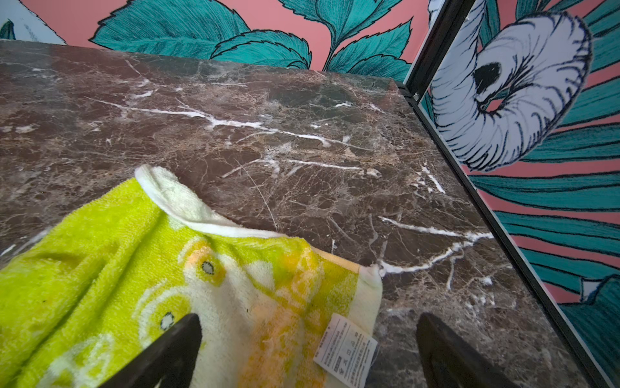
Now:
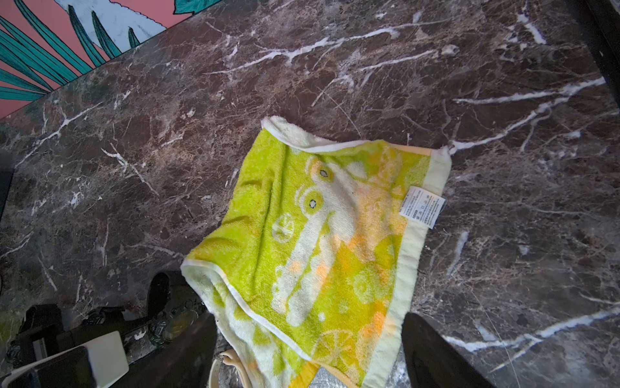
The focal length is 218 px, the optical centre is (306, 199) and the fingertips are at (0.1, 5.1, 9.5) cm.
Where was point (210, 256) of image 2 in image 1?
out of view
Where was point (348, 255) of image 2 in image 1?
out of view
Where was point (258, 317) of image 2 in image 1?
out of view
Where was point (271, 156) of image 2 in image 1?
[127, 220]
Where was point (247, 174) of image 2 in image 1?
[61, 239]
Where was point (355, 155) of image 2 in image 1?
[263, 251]
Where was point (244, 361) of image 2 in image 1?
out of view
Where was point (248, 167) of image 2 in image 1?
[71, 228]
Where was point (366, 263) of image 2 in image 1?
out of view
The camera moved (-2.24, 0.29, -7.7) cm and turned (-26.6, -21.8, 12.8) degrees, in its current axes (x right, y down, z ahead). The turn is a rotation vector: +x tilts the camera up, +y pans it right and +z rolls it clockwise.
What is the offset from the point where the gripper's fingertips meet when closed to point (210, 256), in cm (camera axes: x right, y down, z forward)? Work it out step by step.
In image 1: out of view, so can't triangulate
Depth by eye ~ 24.9 cm
Right of the camera ~ -11.1 cm
Down from the camera ~ 6.1 cm
From the fingertips = (right, down, depth) - fingertips = (-11.1, 6.1, 24.9) - (0.1, 5.1, 9.5) = (-11.2, 1.0, 15.4) cm
Would the fingertips close on that exact spot? no
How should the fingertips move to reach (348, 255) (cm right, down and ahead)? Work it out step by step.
In image 1: out of view, so can't triangulate
Depth by eye ~ 22.2 cm
Right of the camera ~ 4.2 cm
Down from the camera ~ 5.3 cm
From the fingertips = (right, down, depth) - fingertips = (4.2, 5.3, 22.2) - (0.1, 5.1, 9.5) = (4.1, 0.2, 12.7) cm
Would the fingertips close on that exact spot? no
